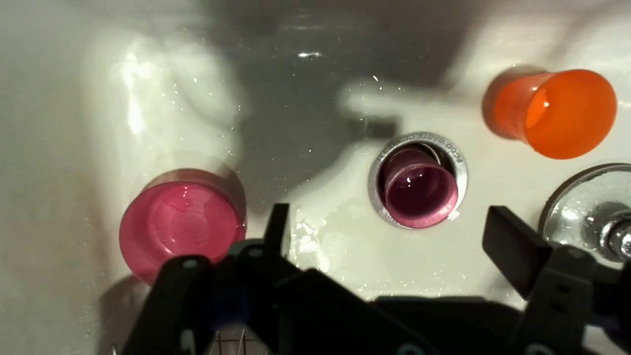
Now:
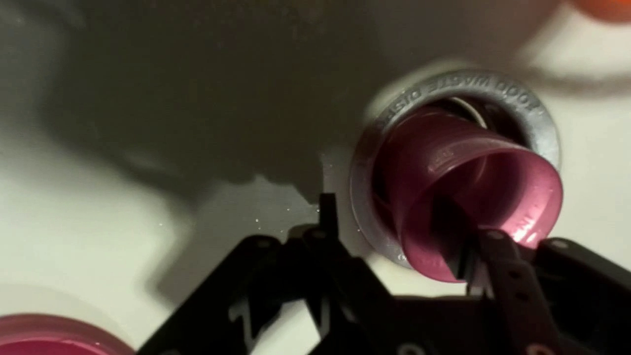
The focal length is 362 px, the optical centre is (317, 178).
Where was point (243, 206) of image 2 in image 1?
[323, 160]
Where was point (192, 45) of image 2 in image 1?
[331, 87]
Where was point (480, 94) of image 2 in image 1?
[438, 147]
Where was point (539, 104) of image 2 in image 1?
[462, 160]
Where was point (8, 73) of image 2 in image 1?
[259, 74]
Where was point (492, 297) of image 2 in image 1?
on the gripper
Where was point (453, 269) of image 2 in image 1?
on the gripper
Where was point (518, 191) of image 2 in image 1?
[442, 193]
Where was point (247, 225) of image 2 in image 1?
[321, 168]
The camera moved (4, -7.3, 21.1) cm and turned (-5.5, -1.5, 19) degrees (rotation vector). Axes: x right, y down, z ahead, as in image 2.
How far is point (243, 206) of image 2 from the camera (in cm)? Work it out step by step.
Match in image 1: (323, 160)
Lens distortion: small
Without the rotation = (323, 160) rotated by (5.5, 1.5, -19) degrees = (320, 123)
Disparity in y = 123 - 206 = -83 px
Pixels from centre = 123 - 178 = -55 px
Depth = (focal length * move down - pixels from centre * move ahead) / disparity = (362 * (-7.3) - (-55) * 21.1) / (-83) = (-2642.6 - (-1160.5)) / (-83) = -1482.1 / (-83) = 17.9 cm
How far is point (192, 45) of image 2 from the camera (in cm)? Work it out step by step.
Match in image 1: (331, 87)
Lens distortion: small
Without the rotation = (331, 87) rotated by (5.5, 1.5, -19) degrees = (304, 48)
Disparity in x = 304 - 192 = 112 px
Pixels from centre = 304 - 317 = -13 px
Depth = (focal length * move right - pixels from centre * move ahead) / disparity = (362 * 4 - (-13) * 21.1) / 112 = (1448 - (-274.3)) / 112 = 1722.3 / 112 = 15.4 cm
